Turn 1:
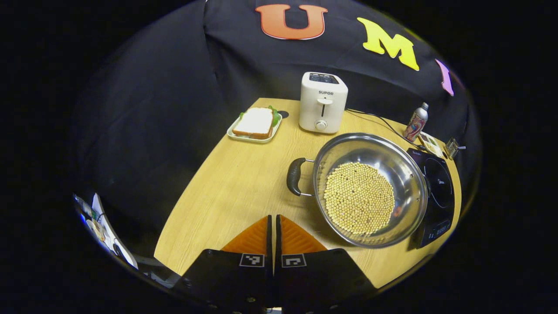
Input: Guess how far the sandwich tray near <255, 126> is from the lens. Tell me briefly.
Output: The camera is 0.340m from the sandwich tray near <255, 126>.
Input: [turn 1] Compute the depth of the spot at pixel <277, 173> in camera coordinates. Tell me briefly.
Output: It's roughly 0.286m from the lens.
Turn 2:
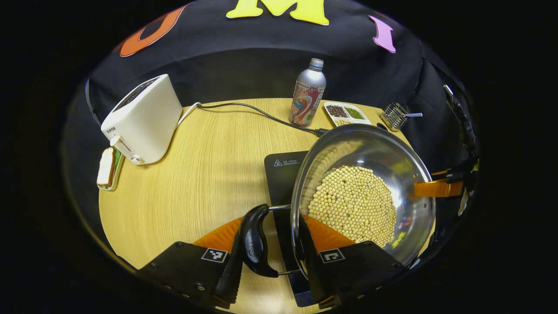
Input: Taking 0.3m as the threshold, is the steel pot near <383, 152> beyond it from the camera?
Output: no
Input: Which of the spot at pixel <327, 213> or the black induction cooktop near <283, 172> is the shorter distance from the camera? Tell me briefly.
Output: It looks like the spot at pixel <327, 213> is nearer.
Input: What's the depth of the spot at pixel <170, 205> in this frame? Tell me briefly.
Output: Approximately 0.187m.
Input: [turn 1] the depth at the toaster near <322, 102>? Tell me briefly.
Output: It's 0.274m away.
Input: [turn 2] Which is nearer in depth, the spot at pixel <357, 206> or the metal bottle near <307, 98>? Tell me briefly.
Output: The spot at pixel <357, 206> is closer to the camera.
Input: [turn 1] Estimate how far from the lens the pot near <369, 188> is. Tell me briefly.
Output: Roughly 0.241m.
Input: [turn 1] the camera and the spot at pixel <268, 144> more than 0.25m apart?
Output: yes
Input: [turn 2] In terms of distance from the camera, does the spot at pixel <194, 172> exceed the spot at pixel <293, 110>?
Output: no
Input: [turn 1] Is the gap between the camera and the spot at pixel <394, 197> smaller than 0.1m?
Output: no
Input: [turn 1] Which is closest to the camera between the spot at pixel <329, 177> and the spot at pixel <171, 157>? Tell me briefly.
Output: It's the spot at pixel <329, 177>.
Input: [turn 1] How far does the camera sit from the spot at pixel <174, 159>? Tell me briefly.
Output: About 0.465m from the camera.
